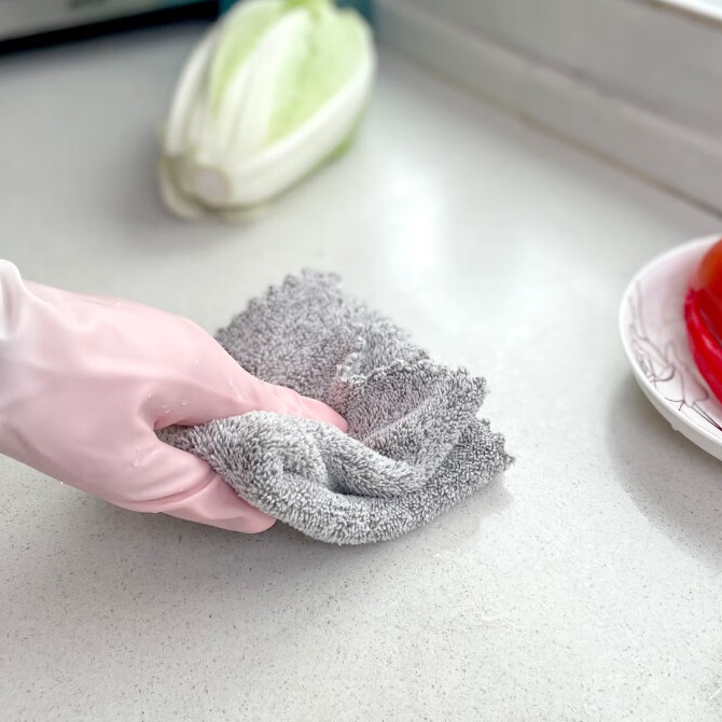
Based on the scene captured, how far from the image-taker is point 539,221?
0.83 metres

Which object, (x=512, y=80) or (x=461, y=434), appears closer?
(x=461, y=434)

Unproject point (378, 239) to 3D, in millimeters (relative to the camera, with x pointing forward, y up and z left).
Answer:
(811, 114, -17)

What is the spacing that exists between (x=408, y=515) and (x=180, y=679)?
16 cm

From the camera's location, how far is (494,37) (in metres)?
0.99

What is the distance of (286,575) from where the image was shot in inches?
20.2

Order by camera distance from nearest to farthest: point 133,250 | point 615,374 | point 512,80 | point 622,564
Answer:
point 622,564 → point 615,374 → point 133,250 → point 512,80

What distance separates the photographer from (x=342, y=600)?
500mm

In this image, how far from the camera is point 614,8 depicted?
2.70 feet

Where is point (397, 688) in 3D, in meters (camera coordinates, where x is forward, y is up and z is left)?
(0.46, -0.17, -0.02)

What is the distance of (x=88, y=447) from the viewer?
16.6 inches

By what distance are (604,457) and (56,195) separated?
610 millimetres

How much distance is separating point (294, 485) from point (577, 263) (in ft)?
1.32

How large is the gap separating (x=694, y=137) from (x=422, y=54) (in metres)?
0.42

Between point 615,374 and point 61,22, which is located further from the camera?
point 61,22

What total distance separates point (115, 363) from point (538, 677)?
0.90ft

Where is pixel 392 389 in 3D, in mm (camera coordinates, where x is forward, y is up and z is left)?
(556, -18, -20)

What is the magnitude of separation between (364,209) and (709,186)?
0.33m

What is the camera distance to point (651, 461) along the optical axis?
58cm

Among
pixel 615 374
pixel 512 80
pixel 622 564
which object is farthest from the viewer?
pixel 512 80

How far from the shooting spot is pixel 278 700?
454 mm

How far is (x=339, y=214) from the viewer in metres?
0.85

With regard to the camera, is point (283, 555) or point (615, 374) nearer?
point (283, 555)
